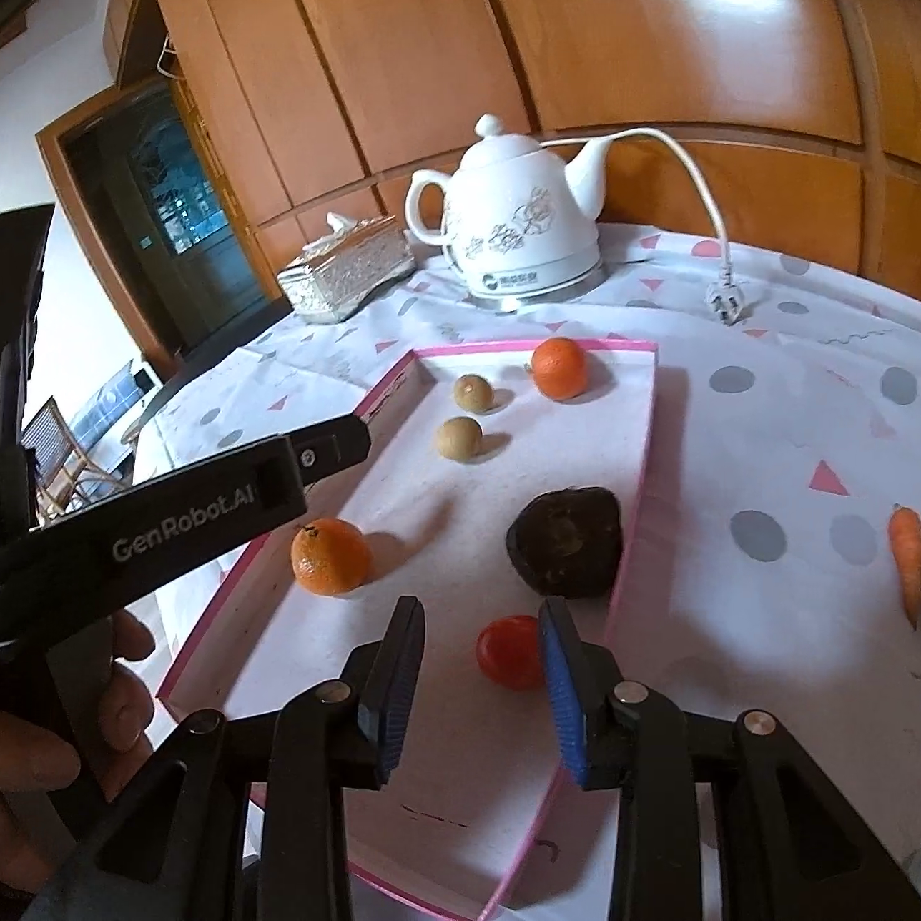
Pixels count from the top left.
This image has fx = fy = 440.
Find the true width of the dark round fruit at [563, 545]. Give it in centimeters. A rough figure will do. 5 centimetres.
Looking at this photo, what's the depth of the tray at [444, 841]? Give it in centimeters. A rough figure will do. 12 centimetres.
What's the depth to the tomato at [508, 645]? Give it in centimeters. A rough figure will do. 15 centimetres.
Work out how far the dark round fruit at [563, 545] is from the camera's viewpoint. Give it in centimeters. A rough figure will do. 17 centimetres.
